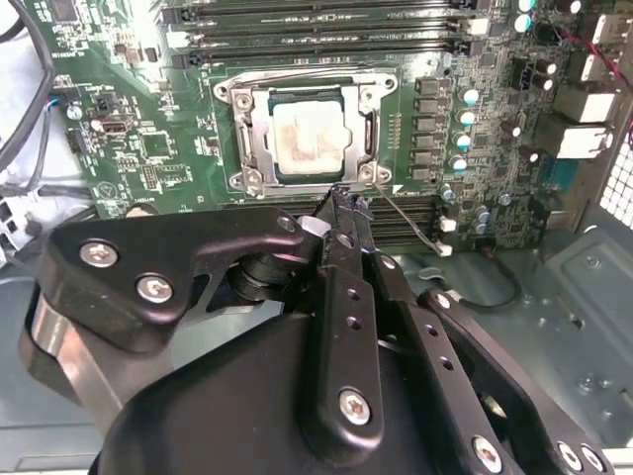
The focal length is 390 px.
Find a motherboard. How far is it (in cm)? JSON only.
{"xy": [460, 108], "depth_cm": 22.6}
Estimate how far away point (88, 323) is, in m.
0.067
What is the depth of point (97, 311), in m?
0.065
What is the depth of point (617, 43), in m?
0.195
